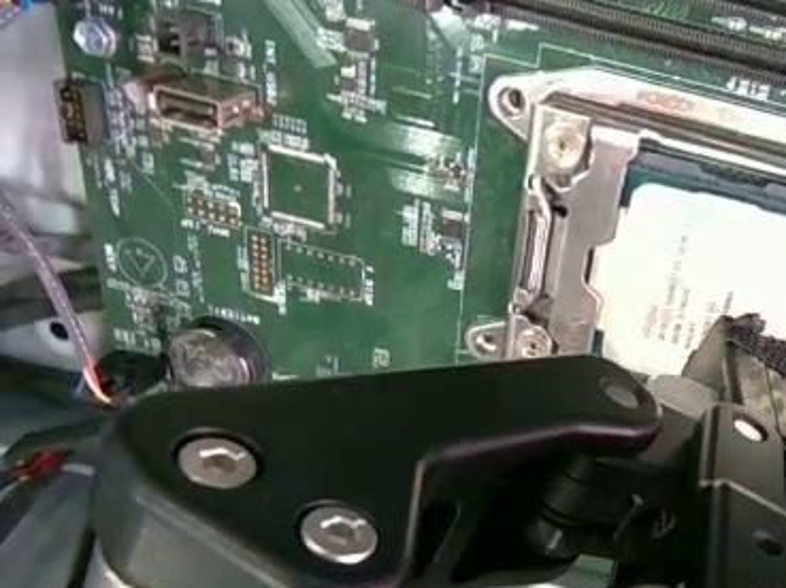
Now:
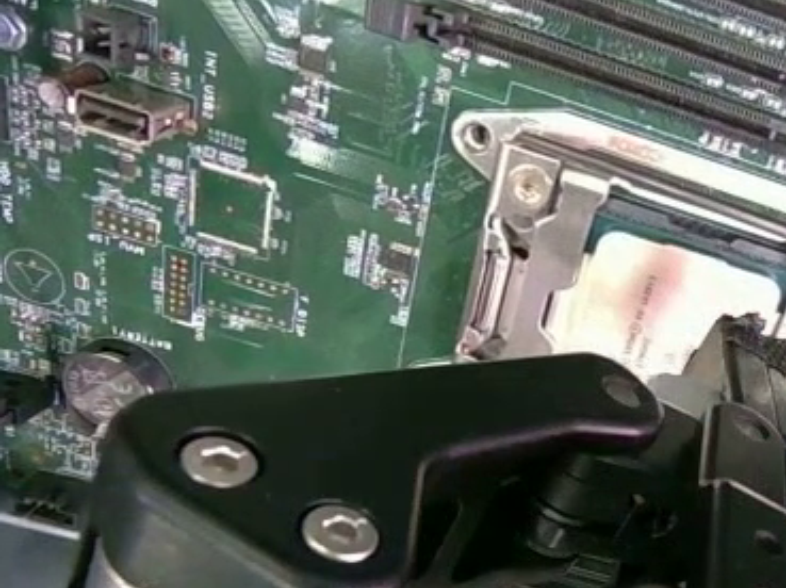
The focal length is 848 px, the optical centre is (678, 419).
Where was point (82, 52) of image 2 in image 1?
[159, 52]
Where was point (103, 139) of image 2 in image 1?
[185, 132]
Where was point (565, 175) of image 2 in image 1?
[595, 132]
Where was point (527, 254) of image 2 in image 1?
[566, 212]
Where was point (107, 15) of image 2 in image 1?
[177, 16]
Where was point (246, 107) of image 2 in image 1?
[304, 91]
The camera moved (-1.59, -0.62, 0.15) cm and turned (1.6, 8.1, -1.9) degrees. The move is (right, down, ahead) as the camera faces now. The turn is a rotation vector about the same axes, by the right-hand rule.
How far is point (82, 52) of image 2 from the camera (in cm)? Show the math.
Same point in image 1: (159, 52)
Lens distortion: too large to triangulate
Estimated depth ≈ 15.4 cm
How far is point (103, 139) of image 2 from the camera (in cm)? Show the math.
Same point in image 1: (185, 132)
Lens distortion: too large to triangulate
Estimated depth ≈ 16.4 cm
